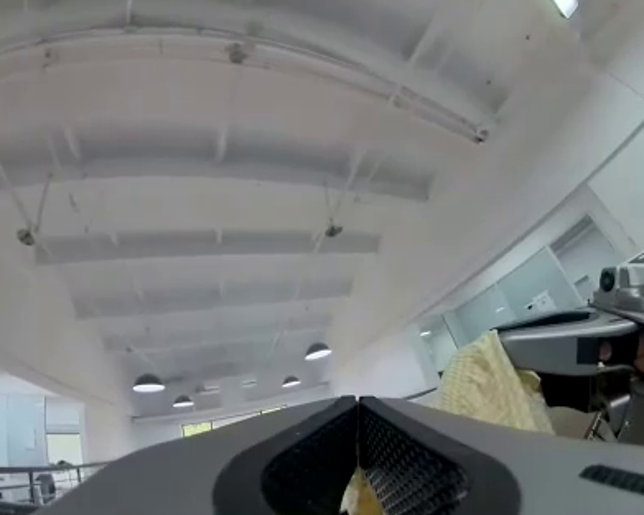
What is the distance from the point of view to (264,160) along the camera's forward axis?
9.005 feet

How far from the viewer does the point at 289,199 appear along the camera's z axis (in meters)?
3.384

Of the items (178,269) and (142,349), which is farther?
(142,349)

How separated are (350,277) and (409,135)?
3.462 meters

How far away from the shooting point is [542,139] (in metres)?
1.965

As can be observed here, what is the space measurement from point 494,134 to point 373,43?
75.39 inches

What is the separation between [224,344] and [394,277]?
4371 millimetres

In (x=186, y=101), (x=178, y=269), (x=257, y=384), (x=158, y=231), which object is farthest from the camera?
(x=257, y=384)

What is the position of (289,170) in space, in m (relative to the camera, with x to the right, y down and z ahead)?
(-0.401, -1.038, 2.905)

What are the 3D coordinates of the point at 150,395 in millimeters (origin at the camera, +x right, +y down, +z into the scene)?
(-4975, 3805, 5867)

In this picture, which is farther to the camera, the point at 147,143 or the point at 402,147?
the point at 402,147

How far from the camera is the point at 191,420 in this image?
6497 mm

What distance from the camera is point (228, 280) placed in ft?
14.841

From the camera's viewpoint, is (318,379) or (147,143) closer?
(147,143)

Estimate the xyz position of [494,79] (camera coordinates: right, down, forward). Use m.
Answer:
(1.836, -2.029, 2.049)

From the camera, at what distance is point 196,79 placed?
5.993ft

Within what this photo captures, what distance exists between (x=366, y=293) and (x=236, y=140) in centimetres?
393.4

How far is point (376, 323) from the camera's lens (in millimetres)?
4971

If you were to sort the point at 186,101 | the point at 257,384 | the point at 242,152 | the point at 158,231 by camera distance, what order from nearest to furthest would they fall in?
the point at 186,101, the point at 242,152, the point at 158,231, the point at 257,384

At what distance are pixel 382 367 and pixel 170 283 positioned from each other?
15.363 feet

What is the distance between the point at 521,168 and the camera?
223.9 cm

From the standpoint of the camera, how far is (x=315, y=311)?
6058mm

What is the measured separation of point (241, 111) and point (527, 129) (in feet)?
10.065
